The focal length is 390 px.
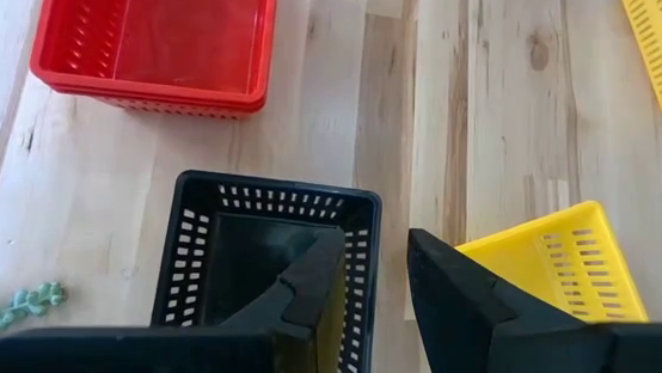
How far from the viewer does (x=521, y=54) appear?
1.053 feet

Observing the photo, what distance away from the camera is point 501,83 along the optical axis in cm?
31.3

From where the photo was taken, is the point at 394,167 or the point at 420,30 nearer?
the point at 394,167

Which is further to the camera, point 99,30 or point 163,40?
point 163,40

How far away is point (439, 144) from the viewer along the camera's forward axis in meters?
0.295

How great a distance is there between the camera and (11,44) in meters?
0.264

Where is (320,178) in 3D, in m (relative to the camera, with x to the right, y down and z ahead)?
(-0.007, -0.006, 0.277)

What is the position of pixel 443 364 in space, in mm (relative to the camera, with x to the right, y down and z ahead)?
(23, 36, 78)

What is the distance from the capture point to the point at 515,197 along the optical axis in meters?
0.296

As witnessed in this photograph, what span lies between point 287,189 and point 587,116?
270 mm

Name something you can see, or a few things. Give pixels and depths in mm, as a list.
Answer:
- black basket (261, 263): 260 mm

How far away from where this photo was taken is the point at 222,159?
0.885ft

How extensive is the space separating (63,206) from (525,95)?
349 mm

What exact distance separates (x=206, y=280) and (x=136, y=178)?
8.2cm

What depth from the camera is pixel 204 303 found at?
250mm

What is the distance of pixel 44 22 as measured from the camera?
19.9cm

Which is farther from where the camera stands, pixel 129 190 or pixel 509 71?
pixel 509 71

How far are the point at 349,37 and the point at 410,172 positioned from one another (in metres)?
0.116
